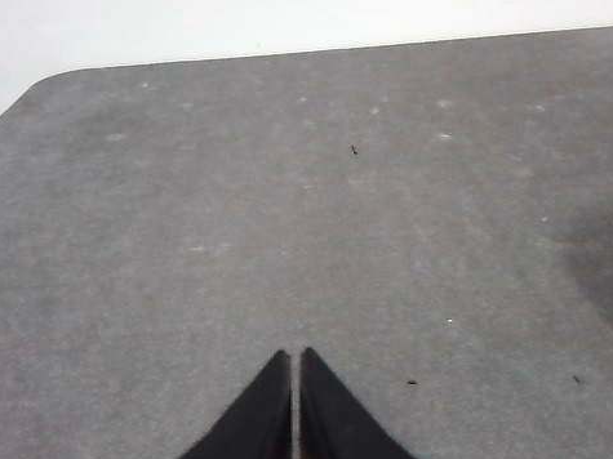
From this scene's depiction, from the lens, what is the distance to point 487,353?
0.281 metres

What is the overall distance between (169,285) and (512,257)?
0.199 m

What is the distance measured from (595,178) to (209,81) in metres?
0.401

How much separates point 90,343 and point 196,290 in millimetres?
63

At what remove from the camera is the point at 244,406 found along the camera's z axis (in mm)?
96

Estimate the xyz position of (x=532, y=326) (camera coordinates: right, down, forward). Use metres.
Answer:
(0.112, 0.048, 0.294)

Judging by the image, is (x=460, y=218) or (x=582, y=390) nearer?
(x=582, y=390)

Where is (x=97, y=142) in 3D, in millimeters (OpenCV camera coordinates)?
(-184, -77, 514)

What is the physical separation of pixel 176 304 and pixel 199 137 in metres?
0.226

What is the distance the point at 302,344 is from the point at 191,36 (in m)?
0.496

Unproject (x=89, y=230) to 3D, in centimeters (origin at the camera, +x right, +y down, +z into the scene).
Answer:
(-14.6, 0.0, 39.3)

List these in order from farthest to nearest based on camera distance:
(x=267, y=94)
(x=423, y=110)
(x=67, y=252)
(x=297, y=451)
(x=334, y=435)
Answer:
(x=267, y=94) → (x=423, y=110) → (x=67, y=252) → (x=297, y=451) → (x=334, y=435)

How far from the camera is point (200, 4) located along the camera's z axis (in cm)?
66.1

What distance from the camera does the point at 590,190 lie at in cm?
39.8

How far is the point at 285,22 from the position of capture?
0.677 metres

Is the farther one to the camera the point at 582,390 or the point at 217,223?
the point at 217,223

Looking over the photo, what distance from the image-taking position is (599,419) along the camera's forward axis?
9.71 inches

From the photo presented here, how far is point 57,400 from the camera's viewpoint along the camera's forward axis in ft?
0.889

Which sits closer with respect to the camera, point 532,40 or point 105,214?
point 105,214

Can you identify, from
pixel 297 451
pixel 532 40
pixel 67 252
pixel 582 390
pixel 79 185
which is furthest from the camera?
pixel 532 40

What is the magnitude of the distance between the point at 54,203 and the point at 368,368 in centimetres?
27.4

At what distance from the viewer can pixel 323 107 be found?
55.2 cm

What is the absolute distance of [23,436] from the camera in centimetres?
25.5
